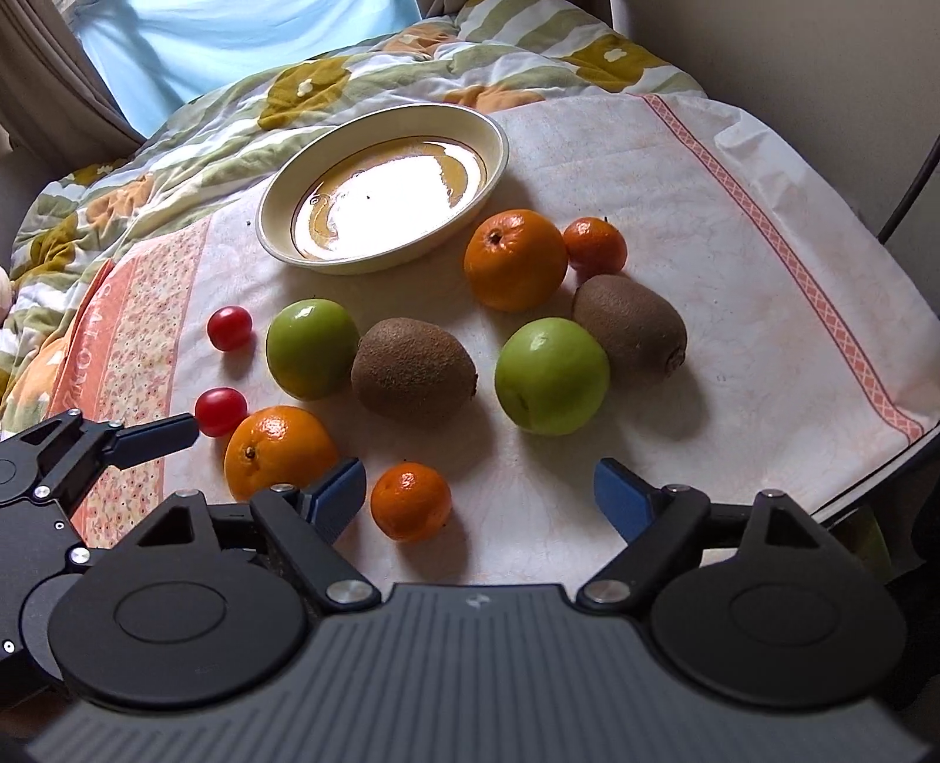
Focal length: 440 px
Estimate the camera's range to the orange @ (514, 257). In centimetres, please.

22

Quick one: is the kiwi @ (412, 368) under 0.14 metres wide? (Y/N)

Y

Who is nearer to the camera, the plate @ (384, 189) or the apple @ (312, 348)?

apple

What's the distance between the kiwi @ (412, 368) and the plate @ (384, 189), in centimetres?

19

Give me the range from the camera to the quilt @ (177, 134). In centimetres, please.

97

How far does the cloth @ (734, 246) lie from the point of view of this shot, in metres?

0.26

